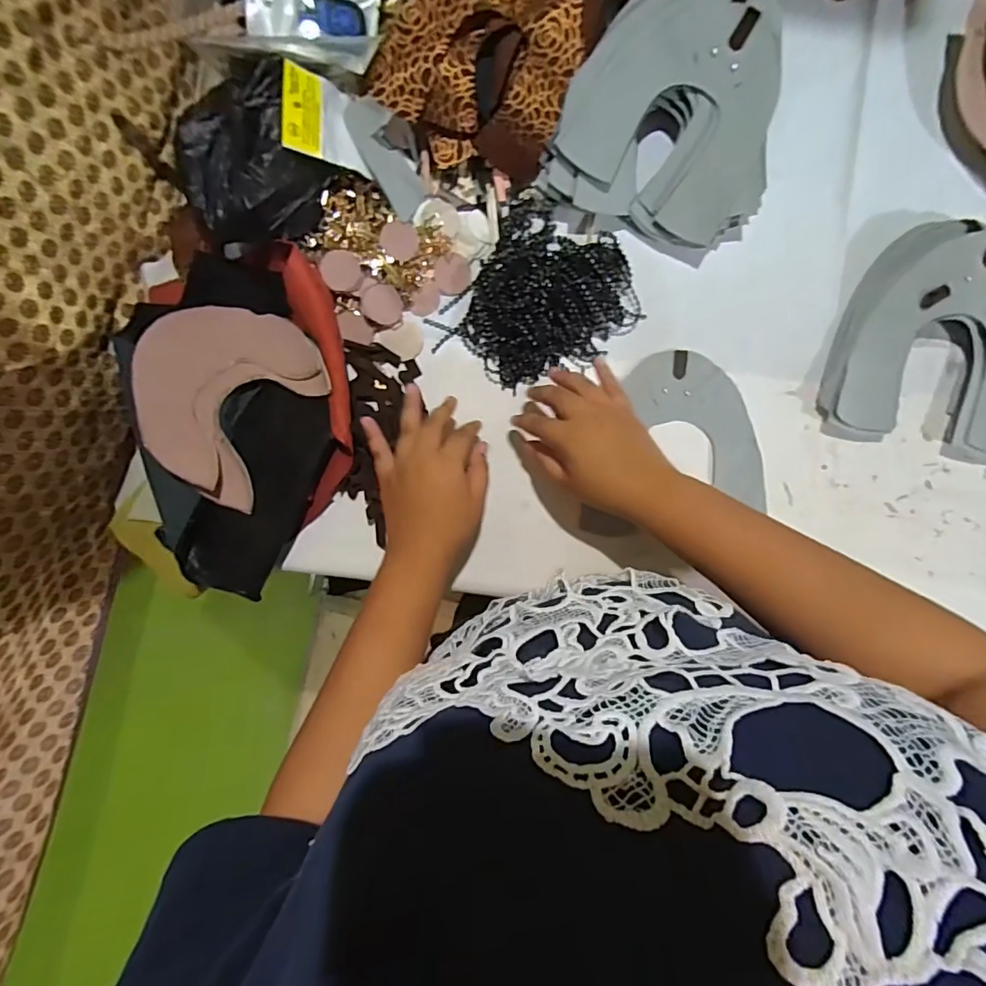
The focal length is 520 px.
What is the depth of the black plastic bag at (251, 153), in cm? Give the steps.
Edges: (216, 85), (295, 241)
Real span ~ 15.1 cm
Apparent span = sqrt((295 - 216)**2 + (241 - 85)**2) = 175 px
Distance from the camera = focal length * real span / apparent span = 520 * 15.1 / 175 = 44.9 cm
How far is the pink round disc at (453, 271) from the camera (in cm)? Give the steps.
Edges: (452, 252), (452, 296)
Real span ~ 4.1 cm
Apparent span = 296 - 252 = 44 px
Distance from the camera = focal length * real span / apparent span = 520 * 4.1 / 44 = 48.5 cm
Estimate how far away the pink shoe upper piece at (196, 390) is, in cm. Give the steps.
Edges: (276, 315), (172, 475)
Real span ~ 16.8 cm
Apparent span = sqrt((276 - 172)**2 + (475 - 315)**2) = 191 px
Distance from the camera = focal length * real span / apparent span = 520 * 16.8 / 191 = 45.7 cm
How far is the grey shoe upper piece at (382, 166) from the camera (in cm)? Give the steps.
Edges: (351, 99), (416, 214)
Real span ~ 11.5 cm
Apparent span = sqrt((416 - 351)**2 + (214 - 99)**2) = 132 px
Distance from the camera = focal length * real span / apparent span = 520 * 11.5 / 132 = 45.3 cm
